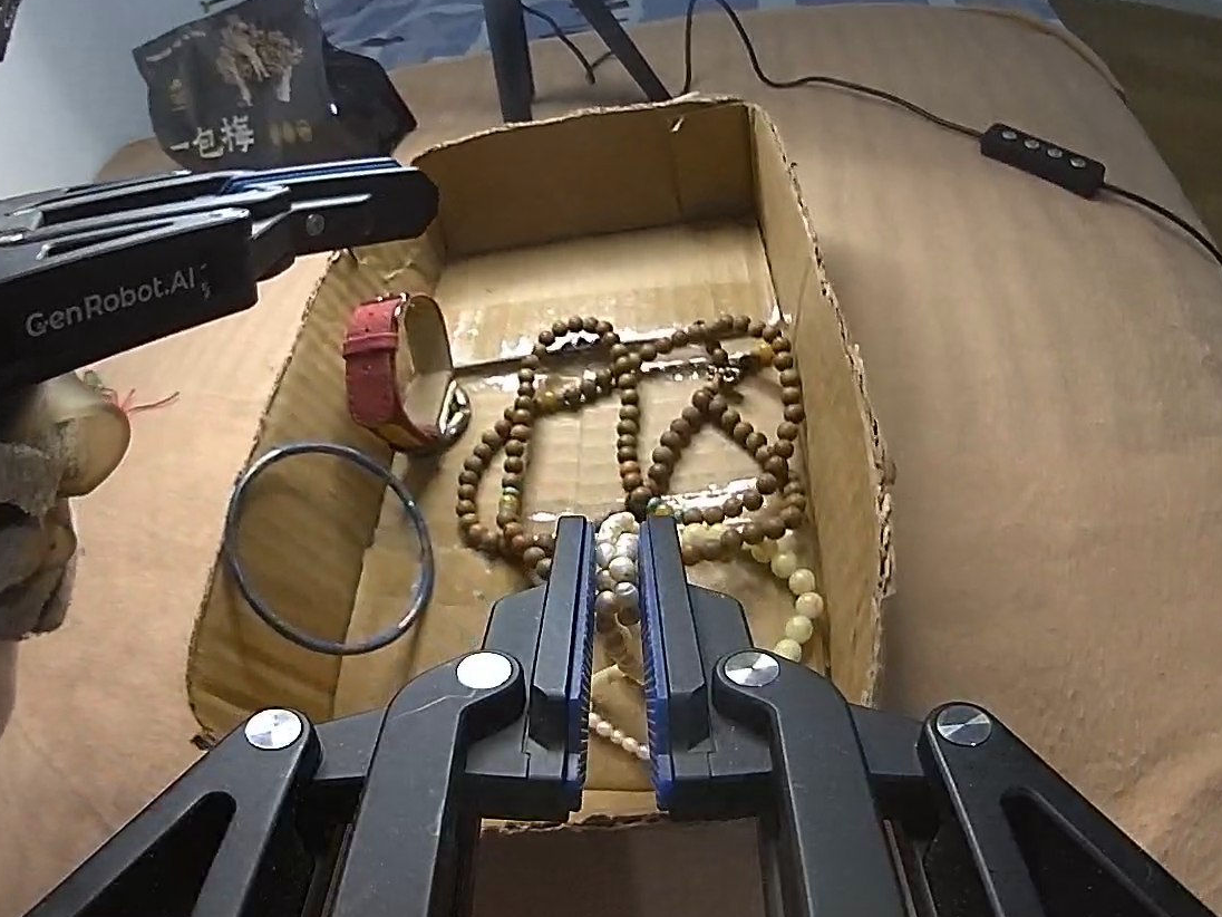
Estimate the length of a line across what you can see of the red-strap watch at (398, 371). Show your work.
Physical size ≈ 5.9 cm
Edges: (377, 298), (422, 454)
Size in the image = √((422 - 377)² + (454 - 298)²) = 162 px
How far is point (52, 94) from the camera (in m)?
0.54
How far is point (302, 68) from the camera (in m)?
0.39
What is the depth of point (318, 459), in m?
0.22
